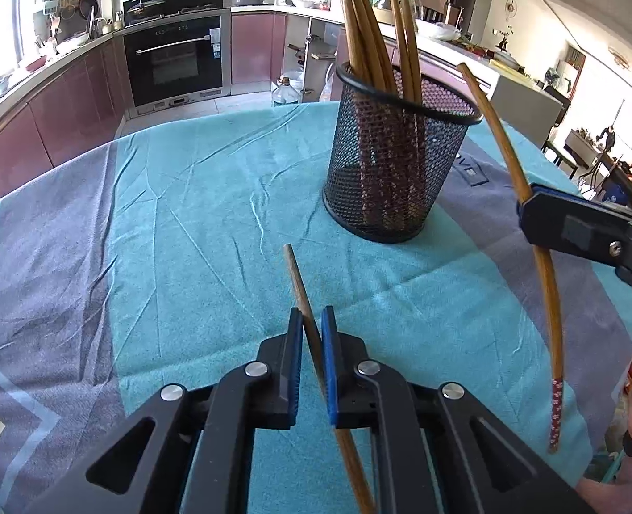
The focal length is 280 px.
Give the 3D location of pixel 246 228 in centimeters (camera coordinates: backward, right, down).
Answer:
(-17.5, -4.6, -1.8)

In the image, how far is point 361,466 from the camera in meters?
0.09

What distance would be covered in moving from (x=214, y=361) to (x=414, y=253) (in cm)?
14.1

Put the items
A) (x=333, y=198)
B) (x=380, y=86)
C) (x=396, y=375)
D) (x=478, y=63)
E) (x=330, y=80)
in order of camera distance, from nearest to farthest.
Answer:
(x=396, y=375) < (x=380, y=86) < (x=333, y=198) < (x=478, y=63) < (x=330, y=80)

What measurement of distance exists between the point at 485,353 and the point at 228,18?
2352 mm

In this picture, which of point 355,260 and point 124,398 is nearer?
point 124,398

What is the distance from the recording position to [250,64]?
1.81 metres

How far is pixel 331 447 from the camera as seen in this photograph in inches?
4.13

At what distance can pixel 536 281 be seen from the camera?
0.578 feet

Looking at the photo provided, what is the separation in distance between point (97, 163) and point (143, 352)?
7.65 inches

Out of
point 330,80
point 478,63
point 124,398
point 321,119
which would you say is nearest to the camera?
point 124,398

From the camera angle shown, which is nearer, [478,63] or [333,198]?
[333,198]

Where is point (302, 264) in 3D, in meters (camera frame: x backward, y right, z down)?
(-0.164, -0.008, 0.004)

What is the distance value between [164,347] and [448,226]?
8.39 inches

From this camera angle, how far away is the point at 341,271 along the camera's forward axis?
164 mm

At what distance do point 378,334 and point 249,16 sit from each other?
233.5cm

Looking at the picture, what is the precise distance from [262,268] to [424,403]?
0.379 feet

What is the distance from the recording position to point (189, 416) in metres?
0.06

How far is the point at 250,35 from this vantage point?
5.217ft

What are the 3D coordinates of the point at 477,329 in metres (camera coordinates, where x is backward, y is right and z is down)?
(-0.148, 0.103, 0.047)

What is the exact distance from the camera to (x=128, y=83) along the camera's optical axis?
143.7cm

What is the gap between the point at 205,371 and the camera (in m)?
0.12

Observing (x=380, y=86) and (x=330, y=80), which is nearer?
(x=380, y=86)
